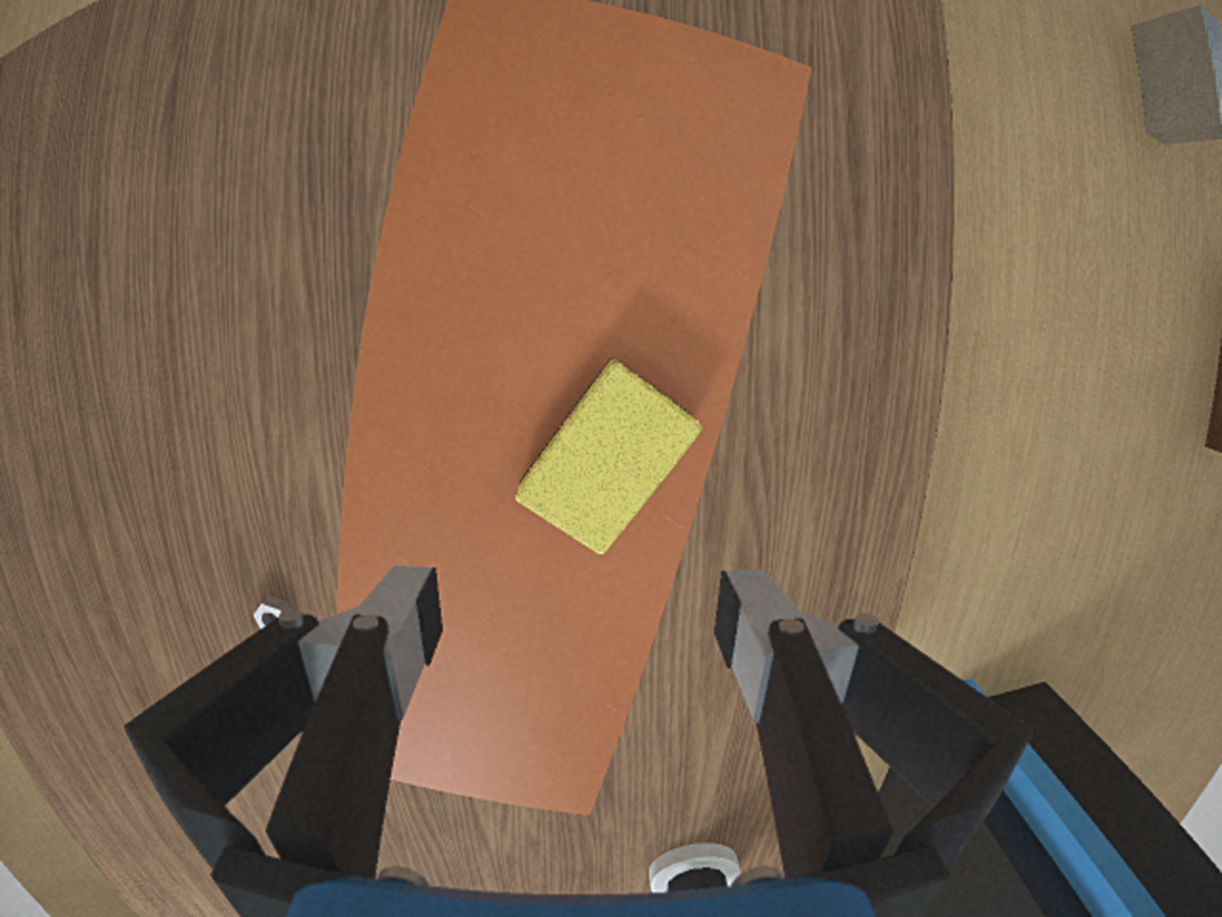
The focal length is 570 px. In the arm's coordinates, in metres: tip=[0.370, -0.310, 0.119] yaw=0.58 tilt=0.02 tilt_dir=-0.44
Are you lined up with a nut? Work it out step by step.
Nut: pixel (268, 608)
Spot straight below the gripper: (577, 411)
Gap right in the image: about -0.219 m
Gap up in the image: about -0.144 m
Image right, in the arm's axes = (cos(yaw), sin(yaw)) = (cos(0.58), sin(0.58)) = (0.836, 0.548)
Image up, in the arm's axes = (-sin(yaw), cos(yaw)) = (-0.548, 0.836)
Move = gap right * image right + gap up * image up = -0.219 * (0.836, 0.548) + (-0.144) * (-0.548, 0.836) = (-0.104, -0.240) m
New position = tip + move = (0.370, -0.310) + (-0.104, -0.240) = (0.266, -0.550) m
Distance to move = sqrt((-0.104)^2 + (-0.240)^2) = 0.262 m
Lined up (within 0.02 m)? 0.262 >= 0.02, so no
